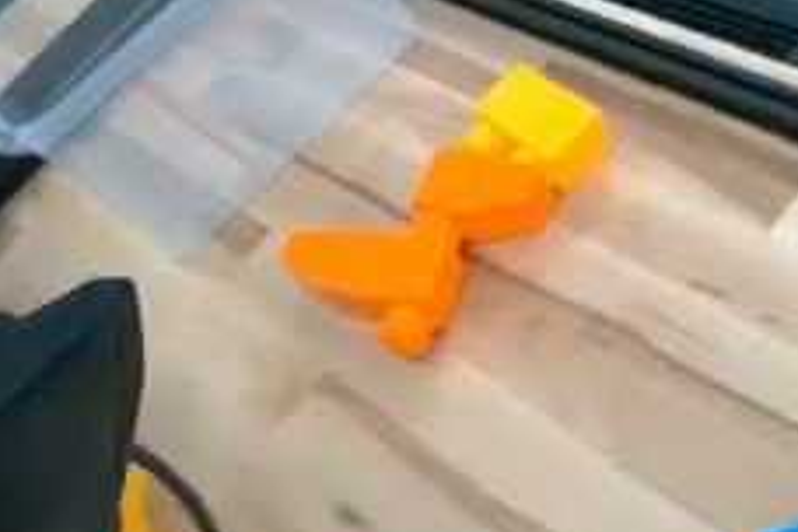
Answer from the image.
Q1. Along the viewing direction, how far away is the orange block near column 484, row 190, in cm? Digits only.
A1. 58.8

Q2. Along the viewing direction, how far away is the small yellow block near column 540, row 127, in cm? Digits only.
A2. 59.7

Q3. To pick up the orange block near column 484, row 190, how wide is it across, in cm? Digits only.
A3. 4.5

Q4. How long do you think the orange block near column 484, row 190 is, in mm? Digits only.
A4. 70

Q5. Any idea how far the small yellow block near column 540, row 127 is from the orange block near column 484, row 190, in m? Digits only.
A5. 0.045

